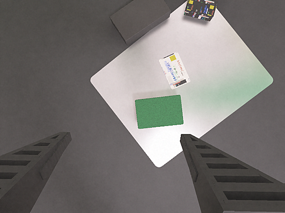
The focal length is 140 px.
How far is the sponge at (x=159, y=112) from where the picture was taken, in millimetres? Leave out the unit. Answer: 335
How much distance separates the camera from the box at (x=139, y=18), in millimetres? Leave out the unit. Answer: 344
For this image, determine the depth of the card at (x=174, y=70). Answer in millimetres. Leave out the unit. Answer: 368
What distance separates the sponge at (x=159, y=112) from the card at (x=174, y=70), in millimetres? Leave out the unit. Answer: 121
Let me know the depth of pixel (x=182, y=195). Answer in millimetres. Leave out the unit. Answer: 371
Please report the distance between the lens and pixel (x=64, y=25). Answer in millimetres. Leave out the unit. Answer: 380
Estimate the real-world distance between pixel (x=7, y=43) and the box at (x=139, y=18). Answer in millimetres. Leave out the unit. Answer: 370
